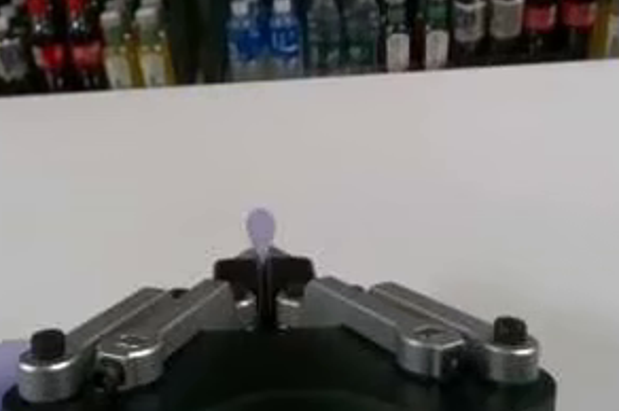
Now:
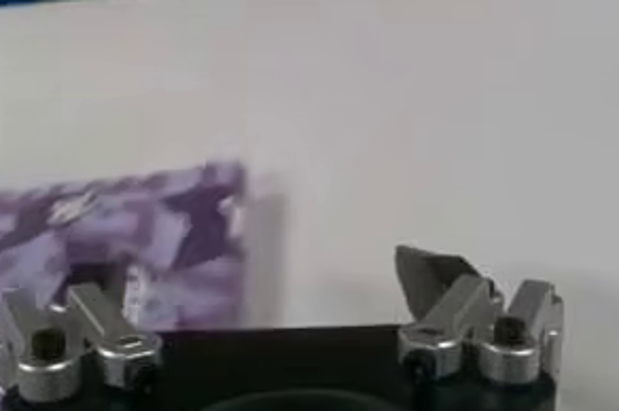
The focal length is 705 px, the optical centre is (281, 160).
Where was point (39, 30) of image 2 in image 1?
out of view
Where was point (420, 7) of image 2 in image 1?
[128, 136]
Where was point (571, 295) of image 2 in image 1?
out of view
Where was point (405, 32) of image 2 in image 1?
[106, 163]
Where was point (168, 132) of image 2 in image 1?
out of view
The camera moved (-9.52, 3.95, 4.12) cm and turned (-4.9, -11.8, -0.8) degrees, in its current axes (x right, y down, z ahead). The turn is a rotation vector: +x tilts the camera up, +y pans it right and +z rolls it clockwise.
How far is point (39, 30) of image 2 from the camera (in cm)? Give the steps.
In image 1: out of view, so can't triangulate
Estimated depth ≈ 54.8 cm
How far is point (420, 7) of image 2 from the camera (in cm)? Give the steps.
In image 1: (128, 136)
Lens distortion: small
Corrected for the turn = (128, 136) rotated by (4.9, 11.8, 0.8) degrees = (276, 75)
Shift in x = 276 - 420 = -144 px
Pixels from centre = 276 - 281 = -5 px
Depth = (focal length * move right - pixels from centre * move ahead) / shift = (705 * (-9.52) - (-5) * 4.12) / (-144) = (-6711.6 - (-20.6)) / (-144) = -6691 / (-144) = 46.5 cm
